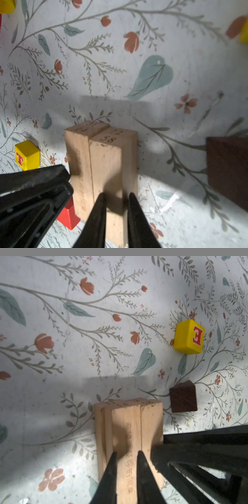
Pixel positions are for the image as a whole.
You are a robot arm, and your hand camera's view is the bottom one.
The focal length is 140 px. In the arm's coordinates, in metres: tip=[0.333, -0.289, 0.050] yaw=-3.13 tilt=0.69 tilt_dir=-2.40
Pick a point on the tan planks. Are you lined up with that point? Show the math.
Tan planks: pixel (128, 423)
Going straight down, the gripper lands at: (120, 455)
Offset right in the image: about 0.007 m
Offset up in the image: about 0.021 m
Image right, in the arm's axes = (cos(yaw), sin(yaw)) = (cos(-3.13), sin(-3.13)) = (-1.000, -0.012)
Image up, in the arm's axes = (-sin(yaw), cos(yaw)) = (0.012, -1.000)
Move = offset right * image right + offset up * image up = 0.007 * (-1.000, -0.012) + 0.021 * (0.012, -1.000) = (-0.007, -0.021) m
New position = tip + move = (0.333, -0.289) + (-0.007, -0.021) = (0.326, -0.310) m
Length of the move = sqrt((-0.007)^2 + (-0.021)^2) = 0.022 m
Lined up (within 0.02 m)? 0.022 >= 0.02, so no
